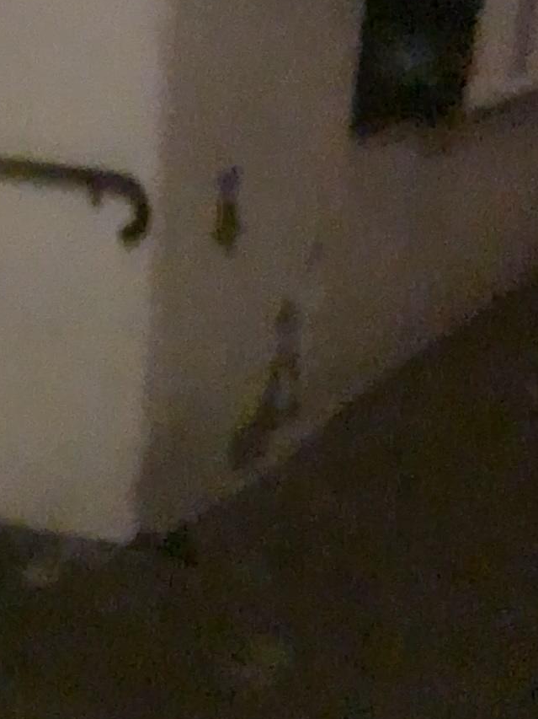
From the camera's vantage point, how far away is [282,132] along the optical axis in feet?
10.8

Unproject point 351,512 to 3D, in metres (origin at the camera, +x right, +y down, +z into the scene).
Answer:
(0.21, 0.39, 3.50)

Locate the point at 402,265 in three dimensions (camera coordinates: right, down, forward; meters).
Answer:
(0.42, -0.30, 4.34)

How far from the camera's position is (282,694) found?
8.65 feet

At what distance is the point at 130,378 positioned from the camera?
3.01 meters

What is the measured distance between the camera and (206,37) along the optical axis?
2894mm

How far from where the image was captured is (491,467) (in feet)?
12.8

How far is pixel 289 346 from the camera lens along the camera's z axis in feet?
11.8

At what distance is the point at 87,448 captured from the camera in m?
3.10

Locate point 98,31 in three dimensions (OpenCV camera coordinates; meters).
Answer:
(-0.36, -0.69, 2.84)

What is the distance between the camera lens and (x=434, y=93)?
400 centimetres

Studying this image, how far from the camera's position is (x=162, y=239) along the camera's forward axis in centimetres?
296
